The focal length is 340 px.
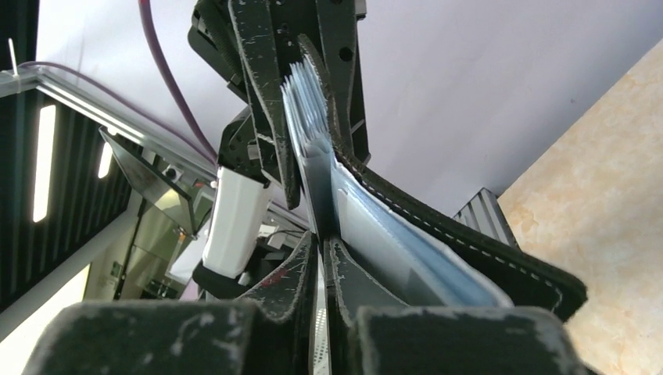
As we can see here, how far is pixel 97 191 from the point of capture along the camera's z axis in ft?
12.265

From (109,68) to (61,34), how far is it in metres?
0.104

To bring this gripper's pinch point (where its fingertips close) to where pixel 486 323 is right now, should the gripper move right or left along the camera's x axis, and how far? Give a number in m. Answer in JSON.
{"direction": "right", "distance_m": 0.019}

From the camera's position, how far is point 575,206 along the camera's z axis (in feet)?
1.491

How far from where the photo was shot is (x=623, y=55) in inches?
20.61

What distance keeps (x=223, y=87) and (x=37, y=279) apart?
13.644 ft

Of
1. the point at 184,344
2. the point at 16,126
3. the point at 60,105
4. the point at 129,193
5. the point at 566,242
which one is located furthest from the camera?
the point at 129,193

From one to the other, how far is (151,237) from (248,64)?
192.18 inches

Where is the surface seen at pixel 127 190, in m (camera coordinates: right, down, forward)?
(-2.596, 0.005, 4.256)

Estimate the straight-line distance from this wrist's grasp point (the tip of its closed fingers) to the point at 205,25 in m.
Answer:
0.212

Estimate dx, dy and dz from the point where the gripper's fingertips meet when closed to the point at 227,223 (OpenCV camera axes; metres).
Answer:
(-0.118, 0.020, 0.249)

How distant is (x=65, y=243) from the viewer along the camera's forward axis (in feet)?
11.959

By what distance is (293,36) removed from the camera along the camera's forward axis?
189 mm

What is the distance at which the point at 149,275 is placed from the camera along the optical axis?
181.04 inches

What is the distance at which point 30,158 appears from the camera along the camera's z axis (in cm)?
257.0

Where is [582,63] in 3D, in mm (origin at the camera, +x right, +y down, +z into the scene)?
(407, -204, 541)

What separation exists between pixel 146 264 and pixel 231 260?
15.889ft

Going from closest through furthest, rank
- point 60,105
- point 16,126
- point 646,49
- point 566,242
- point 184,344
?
point 184,344 < point 566,242 < point 646,49 < point 16,126 < point 60,105

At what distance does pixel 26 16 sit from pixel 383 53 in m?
2.391

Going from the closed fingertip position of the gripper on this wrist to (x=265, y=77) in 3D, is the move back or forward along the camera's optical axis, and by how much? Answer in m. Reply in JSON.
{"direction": "forward", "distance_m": 0.025}

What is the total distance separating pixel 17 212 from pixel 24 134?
73.7 centimetres

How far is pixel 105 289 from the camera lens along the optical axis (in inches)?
181.75

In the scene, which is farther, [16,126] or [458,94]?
[16,126]

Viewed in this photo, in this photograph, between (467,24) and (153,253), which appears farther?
(153,253)

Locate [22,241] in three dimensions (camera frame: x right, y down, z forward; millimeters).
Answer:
(-2740, 460, 2958)

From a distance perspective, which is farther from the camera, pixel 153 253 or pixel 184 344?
pixel 153 253

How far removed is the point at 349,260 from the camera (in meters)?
0.105
